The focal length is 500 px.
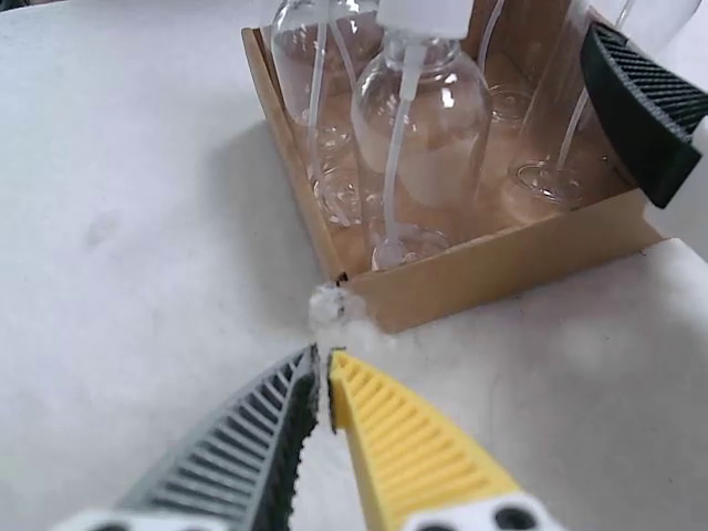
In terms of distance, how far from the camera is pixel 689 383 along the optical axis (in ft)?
0.590

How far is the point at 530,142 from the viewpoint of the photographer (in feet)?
0.835

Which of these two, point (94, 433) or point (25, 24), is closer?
point (94, 433)

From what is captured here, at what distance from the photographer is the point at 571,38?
0.754ft

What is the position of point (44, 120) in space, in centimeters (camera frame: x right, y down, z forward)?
(-18.6, -8.9, 30.1)

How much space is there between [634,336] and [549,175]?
87 millimetres

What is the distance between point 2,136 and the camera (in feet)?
0.966

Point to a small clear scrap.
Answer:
[329, 304]

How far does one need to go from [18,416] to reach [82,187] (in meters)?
0.124

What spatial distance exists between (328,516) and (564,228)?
0.420 ft

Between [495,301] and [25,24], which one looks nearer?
[495,301]

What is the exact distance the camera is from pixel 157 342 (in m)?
0.206

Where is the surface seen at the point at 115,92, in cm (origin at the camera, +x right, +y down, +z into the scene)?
(-14.9, -10.9, 31.3)

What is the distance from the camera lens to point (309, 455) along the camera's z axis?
0.175 meters

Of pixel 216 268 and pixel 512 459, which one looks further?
pixel 216 268

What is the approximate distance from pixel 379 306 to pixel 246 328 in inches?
2.45

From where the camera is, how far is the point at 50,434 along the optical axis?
187 millimetres

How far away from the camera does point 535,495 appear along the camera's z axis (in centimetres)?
16.3
